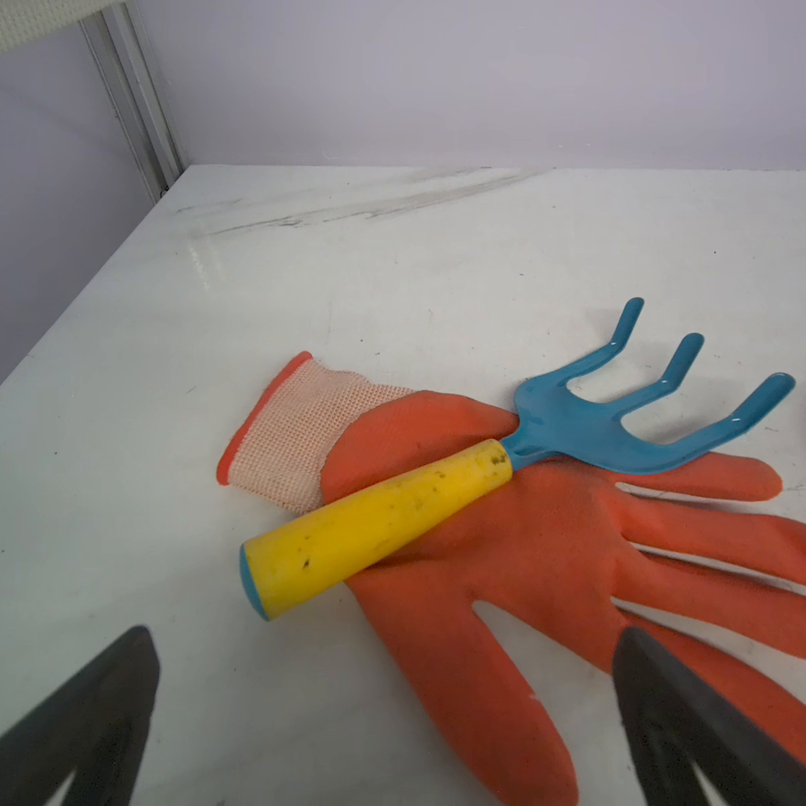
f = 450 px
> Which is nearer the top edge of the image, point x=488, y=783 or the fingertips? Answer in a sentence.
The fingertips are nearer the top of the image than point x=488, y=783.
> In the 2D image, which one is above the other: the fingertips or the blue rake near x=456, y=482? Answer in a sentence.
The blue rake near x=456, y=482 appears above the fingertips in the 2D image.
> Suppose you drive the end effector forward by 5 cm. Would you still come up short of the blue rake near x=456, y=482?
Yes
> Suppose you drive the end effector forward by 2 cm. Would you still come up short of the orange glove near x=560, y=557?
Yes
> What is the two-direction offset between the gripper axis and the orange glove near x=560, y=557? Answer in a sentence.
The in-plane displacement from the gripper axis to the orange glove near x=560, y=557 amounts to 56 mm right and 25 mm down.
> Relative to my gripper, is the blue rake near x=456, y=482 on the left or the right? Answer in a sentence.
Aligning the TCP with the blue rake near x=456, y=482 requires a shift to the right.
